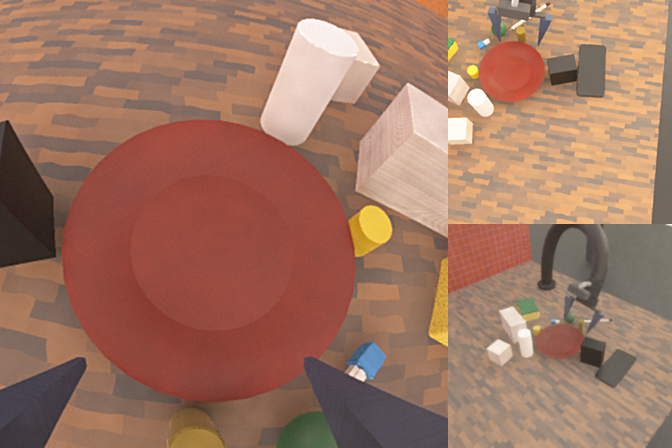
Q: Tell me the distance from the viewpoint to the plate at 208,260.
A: Roughly 178 mm from the viewpoint.
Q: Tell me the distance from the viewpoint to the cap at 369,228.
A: Roughly 178 mm from the viewpoint.
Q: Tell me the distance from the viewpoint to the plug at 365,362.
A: Roughly 157 mm from the viewpoint.
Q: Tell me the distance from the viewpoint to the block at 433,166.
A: Roughly 168 mm from the viewpoint.
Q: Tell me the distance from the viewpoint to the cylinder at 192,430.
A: Roughly 105 mm from the viewpoint.
